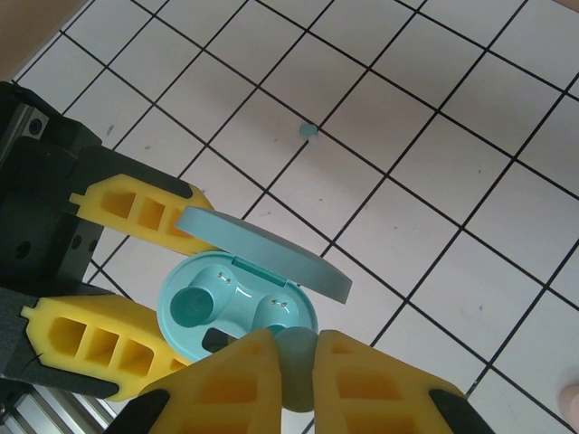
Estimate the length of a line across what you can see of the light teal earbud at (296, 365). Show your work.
Real span ≈ 2.0 cm
Opposite edges: (296, 326), (296, 411)
Span in the image = 411 − 326 = 85 px
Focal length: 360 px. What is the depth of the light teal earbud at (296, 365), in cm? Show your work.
Depth = focal length × real span ÷ span in the image = 360 × 2.0 ÷ 85 = 8.5 cm
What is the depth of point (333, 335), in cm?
8.6
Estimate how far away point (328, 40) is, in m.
0.458
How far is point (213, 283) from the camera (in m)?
0.128
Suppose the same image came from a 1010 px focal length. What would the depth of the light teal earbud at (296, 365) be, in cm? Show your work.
Depth = focal length × real span ÷ span in the image = 1010 × 2.0 ÷ 85 = 23.8 cm
